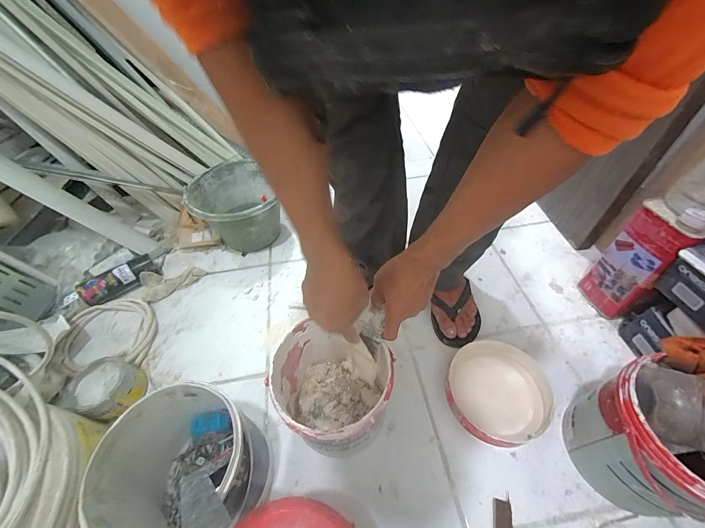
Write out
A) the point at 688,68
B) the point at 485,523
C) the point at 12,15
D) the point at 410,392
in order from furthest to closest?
1. the point at 12,15
2. the point at 410,392
3. the point at 485,523
4. the point at 688,68

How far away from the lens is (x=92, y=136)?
30.69 inches

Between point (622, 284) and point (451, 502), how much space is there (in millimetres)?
528

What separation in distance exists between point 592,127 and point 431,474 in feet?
1.731

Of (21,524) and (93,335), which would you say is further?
(93,335)

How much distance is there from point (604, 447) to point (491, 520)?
19.6cm

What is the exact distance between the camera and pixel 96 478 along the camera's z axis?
367 mm

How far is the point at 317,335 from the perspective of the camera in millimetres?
522

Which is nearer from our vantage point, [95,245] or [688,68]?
[688,68]

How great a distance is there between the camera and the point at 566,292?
706mm

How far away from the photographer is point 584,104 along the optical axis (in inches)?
8.13

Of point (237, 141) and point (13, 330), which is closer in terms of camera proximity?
point (13, 330)

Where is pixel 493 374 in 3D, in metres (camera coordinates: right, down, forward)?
(0.273, 0.213, 0.578)

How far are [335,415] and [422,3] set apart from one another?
0.570 metres

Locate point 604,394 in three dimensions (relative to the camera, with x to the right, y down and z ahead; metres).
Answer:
(0.370, 0.192, 0.440)

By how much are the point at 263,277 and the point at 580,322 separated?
0.744 m

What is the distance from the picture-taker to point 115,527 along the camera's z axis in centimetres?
36.4

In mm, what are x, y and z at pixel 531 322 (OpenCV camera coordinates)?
(392, 129, 656)

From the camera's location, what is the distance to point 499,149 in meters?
0.279

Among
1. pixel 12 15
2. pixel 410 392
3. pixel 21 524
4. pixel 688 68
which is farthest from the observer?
pixel 12 15

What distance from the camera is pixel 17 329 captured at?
621 mm

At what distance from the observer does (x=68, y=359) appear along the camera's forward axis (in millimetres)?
631

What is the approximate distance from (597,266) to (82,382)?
1.051 meters
